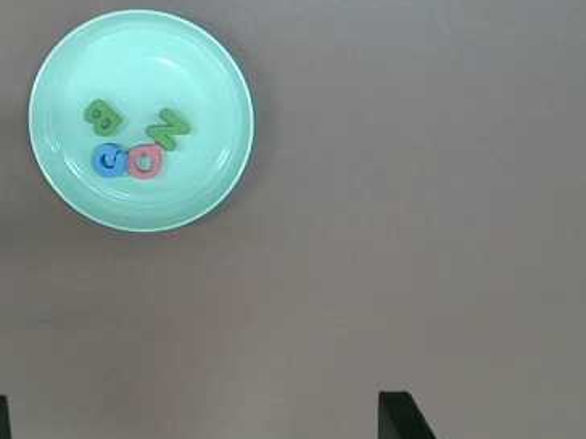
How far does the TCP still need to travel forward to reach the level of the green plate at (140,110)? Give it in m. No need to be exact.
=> Looking down the gripper's axis, the fingertips are behind the green plate at (140,110) by 0.41 m.
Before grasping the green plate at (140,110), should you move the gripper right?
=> No
